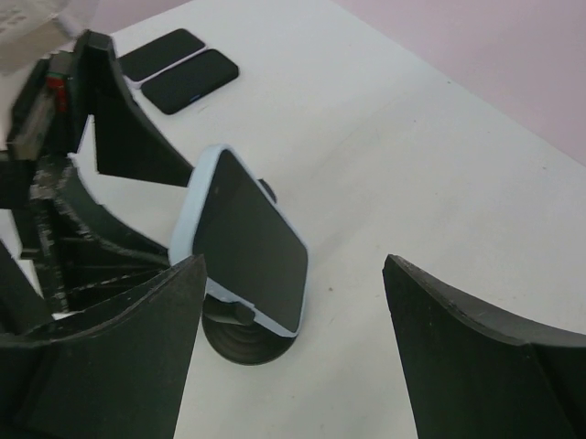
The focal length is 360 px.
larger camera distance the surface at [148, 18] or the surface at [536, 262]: The surface at [148, 18]
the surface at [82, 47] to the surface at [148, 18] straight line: 0.545 metres
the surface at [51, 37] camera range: 0.140 metres
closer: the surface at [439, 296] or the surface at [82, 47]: The surface at [439, 296]
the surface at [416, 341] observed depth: 0.111 metres
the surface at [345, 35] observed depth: 0.679 metres
